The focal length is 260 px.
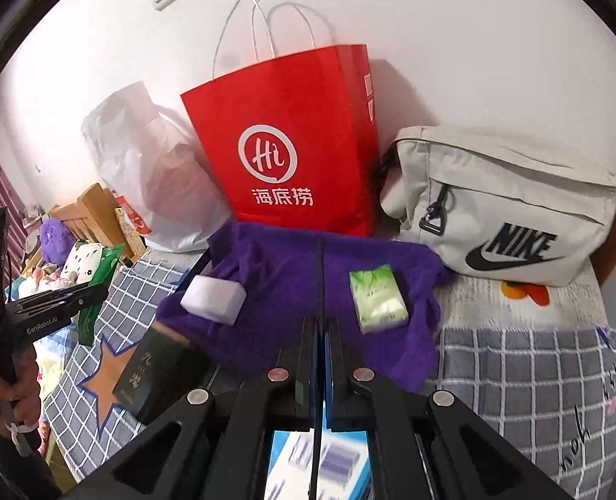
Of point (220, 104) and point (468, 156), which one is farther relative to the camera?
point (220, 104)

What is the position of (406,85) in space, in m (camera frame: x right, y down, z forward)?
(0.132, -0.231, 0.283)

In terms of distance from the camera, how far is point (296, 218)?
0.37m

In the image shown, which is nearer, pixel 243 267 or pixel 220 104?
pixel 220 104

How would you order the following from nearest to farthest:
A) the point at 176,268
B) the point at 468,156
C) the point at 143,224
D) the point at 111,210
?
1. the point at 468,156
2. the point at 143,224
3. the point at 176,268
4. the point at 111,210

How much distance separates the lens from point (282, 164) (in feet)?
1.01

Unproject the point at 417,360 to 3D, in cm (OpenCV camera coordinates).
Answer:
(10.1, 10.3, 20.6)

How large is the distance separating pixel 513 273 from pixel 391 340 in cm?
18.2

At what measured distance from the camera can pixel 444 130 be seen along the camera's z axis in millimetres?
225

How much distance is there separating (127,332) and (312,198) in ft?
1.27

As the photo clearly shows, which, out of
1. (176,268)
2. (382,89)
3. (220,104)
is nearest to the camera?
(220,104)

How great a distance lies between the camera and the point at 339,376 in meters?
0.08

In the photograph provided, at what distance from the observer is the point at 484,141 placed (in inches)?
8.23

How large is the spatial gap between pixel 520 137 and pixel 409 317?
28.5cm

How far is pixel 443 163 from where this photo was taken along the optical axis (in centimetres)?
23.9

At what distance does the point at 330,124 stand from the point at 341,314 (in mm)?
218

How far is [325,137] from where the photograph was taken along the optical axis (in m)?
0.26

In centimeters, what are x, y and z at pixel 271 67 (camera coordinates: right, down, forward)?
(-4.1, -19.6, 22.1)

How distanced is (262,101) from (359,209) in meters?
0.18

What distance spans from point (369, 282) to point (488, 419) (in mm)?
206

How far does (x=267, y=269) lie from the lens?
1.220 ft

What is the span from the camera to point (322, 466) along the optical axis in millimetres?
139

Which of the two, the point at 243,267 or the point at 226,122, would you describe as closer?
the point at 226,122
